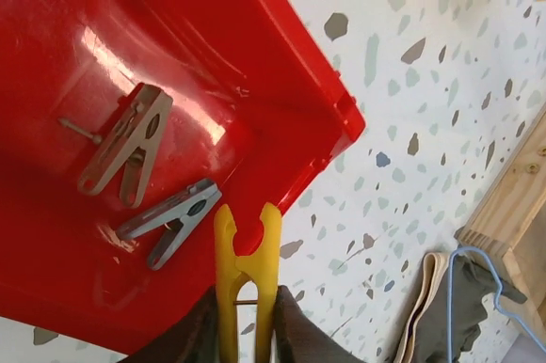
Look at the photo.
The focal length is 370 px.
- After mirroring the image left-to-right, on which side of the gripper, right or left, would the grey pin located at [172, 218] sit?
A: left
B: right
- B
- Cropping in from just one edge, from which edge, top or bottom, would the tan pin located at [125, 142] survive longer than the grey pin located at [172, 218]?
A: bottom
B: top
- A
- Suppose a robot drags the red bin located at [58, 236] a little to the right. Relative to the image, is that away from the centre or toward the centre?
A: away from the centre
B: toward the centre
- B
